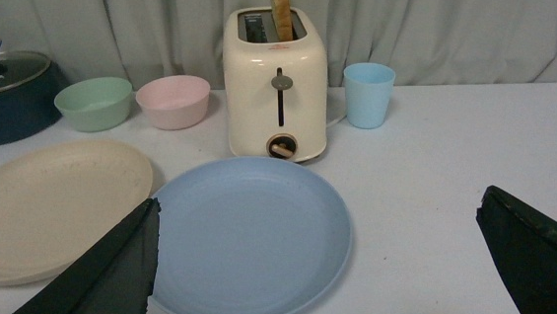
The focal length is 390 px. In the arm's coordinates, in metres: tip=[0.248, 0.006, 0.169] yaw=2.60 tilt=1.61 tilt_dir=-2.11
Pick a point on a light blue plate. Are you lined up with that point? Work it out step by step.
Light blue plate: pixel (246, 237)
Where the gripper would land if lowered straight down: below the image
Offset right in the image ≈ -0.042 m
Offset up in the image ≈ 0.231 m
Image right, in the arm's axes = (cos(yaw), sin(yaw)) = (cos(2.60), sin(2.60)) = (-0.857, 0.516)
Image up, in the arm's axes = (-sin(yaw), cos(yaw)) = (-0.516, -0.857)
Move = offset right × image right + offset up × image up = -0.042 × (-0.857, 0.516) + 0.231 × (-0.516, -0.857) = (-0.083, -0.220) m
Target = tip + move = (0.248, 0.006) + (-0.083, -0.220) = (0.165, -0.214) m
Distance to move = √((-0.083)² + (-0.220)²) = 0.235 m
Lined up (within 0.02 m)? 0.235 ≥ 0.02, so no
